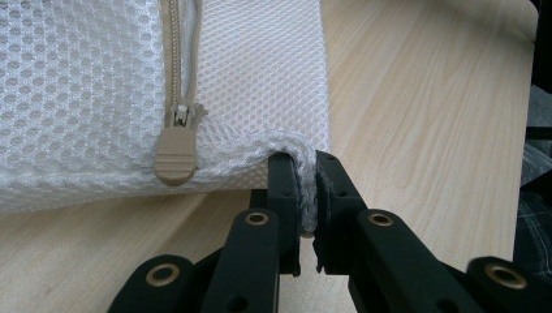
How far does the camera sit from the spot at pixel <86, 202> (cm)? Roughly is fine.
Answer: 10 cm
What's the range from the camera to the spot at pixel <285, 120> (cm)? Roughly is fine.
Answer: 14 cm
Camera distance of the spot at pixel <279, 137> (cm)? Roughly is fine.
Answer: 10 cm
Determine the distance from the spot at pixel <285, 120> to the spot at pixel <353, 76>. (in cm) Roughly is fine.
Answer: 7 cm
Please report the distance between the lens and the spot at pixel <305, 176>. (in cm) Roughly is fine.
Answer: 9 cm
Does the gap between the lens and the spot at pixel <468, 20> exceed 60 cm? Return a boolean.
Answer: False
